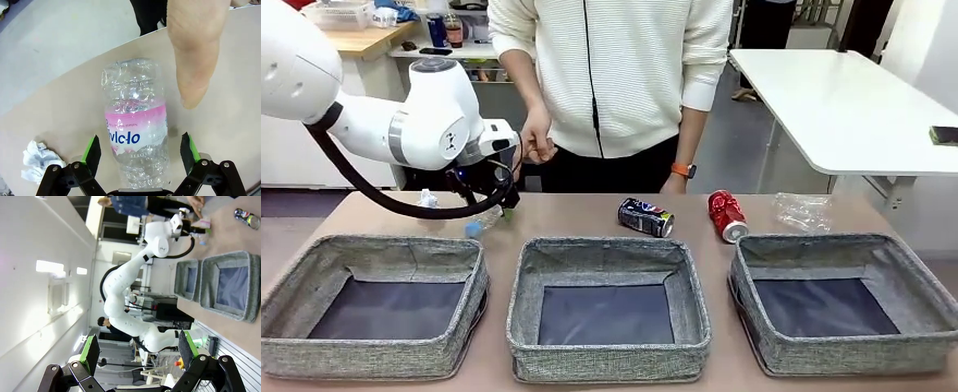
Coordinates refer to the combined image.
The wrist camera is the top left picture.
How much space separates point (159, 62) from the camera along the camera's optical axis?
0.144m

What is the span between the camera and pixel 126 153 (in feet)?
0.344

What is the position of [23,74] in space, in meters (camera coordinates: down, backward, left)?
(-0.239, -1.114, 1.006)

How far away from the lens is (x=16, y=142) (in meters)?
0.182

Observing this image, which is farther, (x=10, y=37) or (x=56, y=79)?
(x=10, y=37)

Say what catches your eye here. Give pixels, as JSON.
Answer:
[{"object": "clear plastic bottle", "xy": [136, 122]}]

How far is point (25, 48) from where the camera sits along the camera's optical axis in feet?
3.526

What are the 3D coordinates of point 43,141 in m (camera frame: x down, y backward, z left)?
(0.056, -0.173, 0.120)

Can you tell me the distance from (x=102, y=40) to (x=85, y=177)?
1.056 meters

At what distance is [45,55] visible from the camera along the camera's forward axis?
1.064 m

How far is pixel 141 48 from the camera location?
0.143 m

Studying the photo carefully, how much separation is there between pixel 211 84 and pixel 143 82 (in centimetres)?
8.8

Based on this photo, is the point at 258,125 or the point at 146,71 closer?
the point at 146,71

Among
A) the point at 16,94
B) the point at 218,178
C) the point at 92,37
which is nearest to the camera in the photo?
the point at 218,178

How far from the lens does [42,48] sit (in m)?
1.056

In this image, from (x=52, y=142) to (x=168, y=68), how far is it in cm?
16.8

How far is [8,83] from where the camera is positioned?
1.151 meters

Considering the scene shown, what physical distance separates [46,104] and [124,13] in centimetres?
102.1
